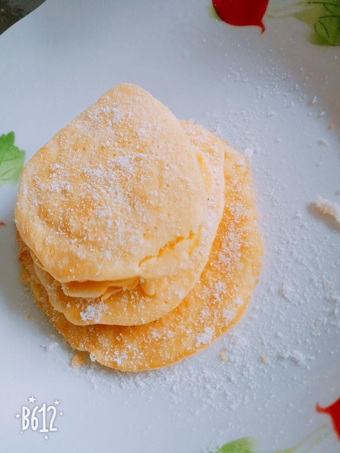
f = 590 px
Give the depth of the stack of pancakes relative to the camera.
(A) 21.7 cm (B) 40.9 cm
Answer:
A
Has the point at [54, 209] got more than 40 cm of space between it and the camera?
(A) Yes (B) No
Answer:
B
Is the japanese pancake located at [194, 308] farther from the camera than the point at [49, 98]?
(A) Yes (B) No
Answer:
B
I'm trying to figure out if the point at [93, 197] or the point at [41, 130] is closer to the camera. Which?
(A) the point at [93, 197] (B) the point at [41, 130]
Answer:
A
